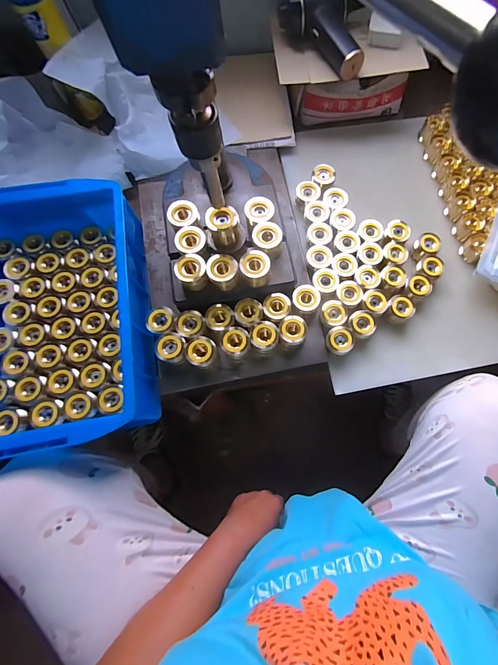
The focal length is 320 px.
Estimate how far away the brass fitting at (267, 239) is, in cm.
45.8
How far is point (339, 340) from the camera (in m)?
0.471
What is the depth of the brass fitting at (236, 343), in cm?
46.2
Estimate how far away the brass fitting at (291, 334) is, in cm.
47.2
